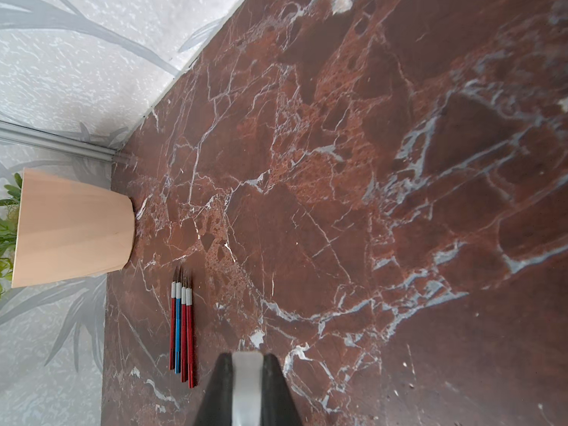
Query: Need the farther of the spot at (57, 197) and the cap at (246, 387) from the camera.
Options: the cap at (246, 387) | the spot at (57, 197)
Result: the spot at (57, 197)
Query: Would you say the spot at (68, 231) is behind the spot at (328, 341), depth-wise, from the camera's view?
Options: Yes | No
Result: Yes
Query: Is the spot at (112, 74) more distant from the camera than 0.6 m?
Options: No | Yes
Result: No
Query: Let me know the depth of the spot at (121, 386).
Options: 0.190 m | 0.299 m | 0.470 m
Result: 0.470 m
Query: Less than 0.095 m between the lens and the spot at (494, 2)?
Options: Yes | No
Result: No
